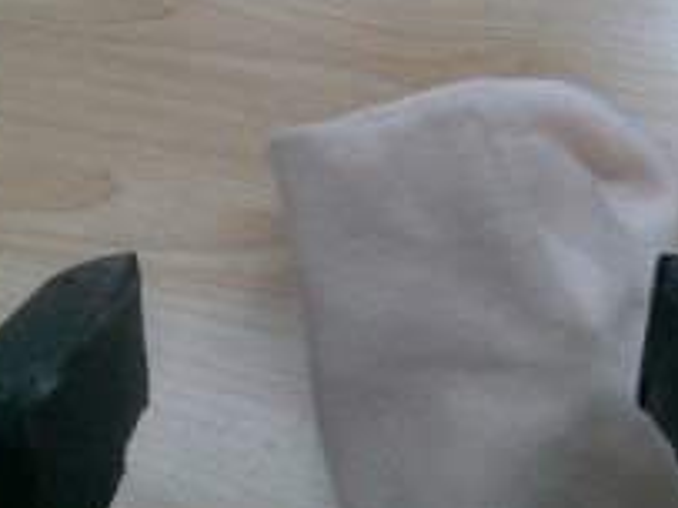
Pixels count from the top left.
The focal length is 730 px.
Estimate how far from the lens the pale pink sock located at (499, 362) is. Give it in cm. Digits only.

11.3

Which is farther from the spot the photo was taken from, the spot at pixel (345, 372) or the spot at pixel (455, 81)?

spot at pixel (455, 81)

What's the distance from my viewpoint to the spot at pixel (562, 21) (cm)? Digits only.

18.8

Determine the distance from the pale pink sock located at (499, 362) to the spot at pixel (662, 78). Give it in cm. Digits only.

9.9

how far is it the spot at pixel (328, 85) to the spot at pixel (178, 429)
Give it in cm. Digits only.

9.5

